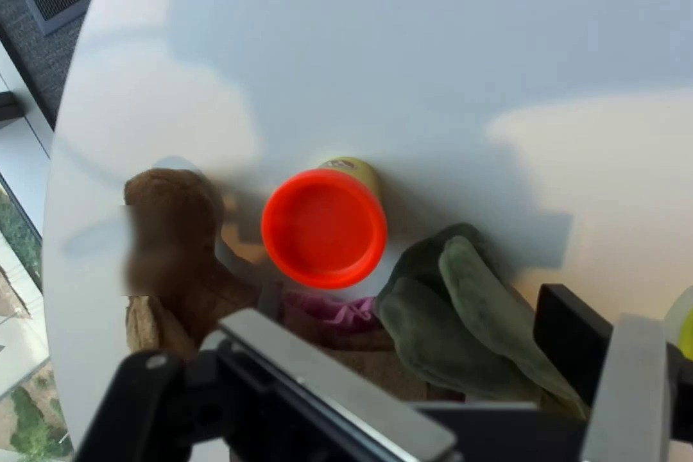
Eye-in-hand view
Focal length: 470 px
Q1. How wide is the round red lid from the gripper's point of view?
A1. 52 millimeters

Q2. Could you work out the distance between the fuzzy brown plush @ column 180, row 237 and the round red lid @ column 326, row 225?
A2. 75 millimeters

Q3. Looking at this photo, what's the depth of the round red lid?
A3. 195 millimeters

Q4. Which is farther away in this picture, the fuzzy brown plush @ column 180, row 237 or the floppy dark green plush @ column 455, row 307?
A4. the fuzzy brown plush

